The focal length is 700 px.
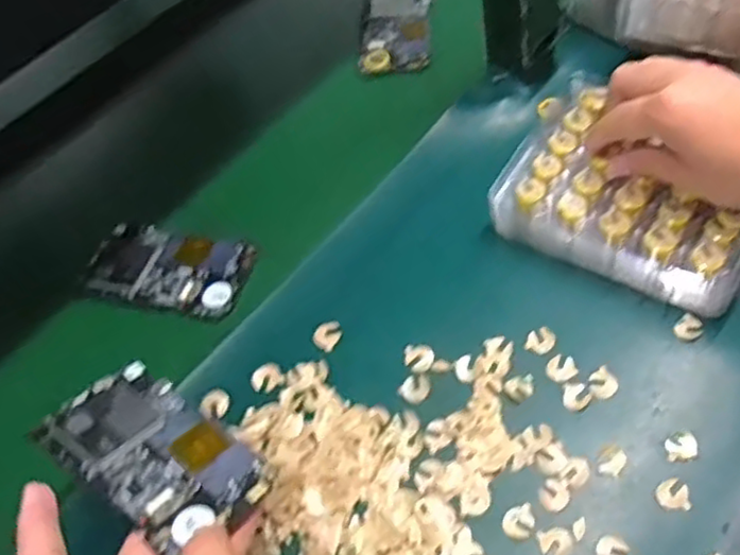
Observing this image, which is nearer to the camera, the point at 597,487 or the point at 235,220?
the point at 597,487

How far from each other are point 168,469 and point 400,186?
0.258m

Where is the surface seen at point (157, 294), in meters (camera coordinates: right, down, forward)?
(-0.149, 0.013, 0.538)

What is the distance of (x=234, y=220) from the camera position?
2.242ft

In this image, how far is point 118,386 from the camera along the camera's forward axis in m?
0.428

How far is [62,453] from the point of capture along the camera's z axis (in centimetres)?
39.5

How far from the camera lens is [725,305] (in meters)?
0.416

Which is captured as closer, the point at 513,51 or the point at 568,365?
the point at 568,365

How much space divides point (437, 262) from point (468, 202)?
0.206ft

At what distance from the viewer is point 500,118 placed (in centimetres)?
56.9

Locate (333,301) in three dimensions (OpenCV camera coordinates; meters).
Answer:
(-0.023, 0.017, 0.496)

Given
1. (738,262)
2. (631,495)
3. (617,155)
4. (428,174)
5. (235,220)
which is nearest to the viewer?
(631,495)

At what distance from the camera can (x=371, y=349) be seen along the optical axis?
0.468 metres

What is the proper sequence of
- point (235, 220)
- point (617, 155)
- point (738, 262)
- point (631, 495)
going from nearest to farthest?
point (631, 495) → point (738, 262) → point (617, 155) → point (235, 220)

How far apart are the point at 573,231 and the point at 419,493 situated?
0.197 meters

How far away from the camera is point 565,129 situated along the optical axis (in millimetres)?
500

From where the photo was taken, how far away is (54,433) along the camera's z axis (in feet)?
1.330

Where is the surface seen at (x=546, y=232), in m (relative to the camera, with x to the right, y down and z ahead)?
(0.121, -0.031, 0.469)

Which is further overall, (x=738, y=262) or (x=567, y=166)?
(x=567, y=166)

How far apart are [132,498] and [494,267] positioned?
270 mm

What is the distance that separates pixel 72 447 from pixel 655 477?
1.054ft

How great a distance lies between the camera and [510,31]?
21.36 inches

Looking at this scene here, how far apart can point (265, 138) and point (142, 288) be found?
0.208 m
